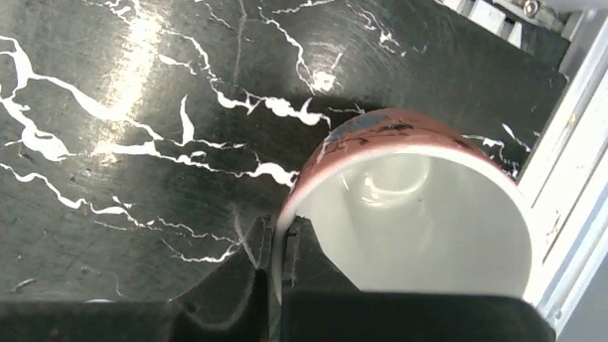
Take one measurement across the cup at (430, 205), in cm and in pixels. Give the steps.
Real size ≈ 7.1 cm
Edges: (284, 203), (528, 207)
Apparent size = √((528 - 284)² + (207 - 203)²) = 244 px
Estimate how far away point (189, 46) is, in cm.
20.1
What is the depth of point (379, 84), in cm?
22.5
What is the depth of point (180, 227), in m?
0.22
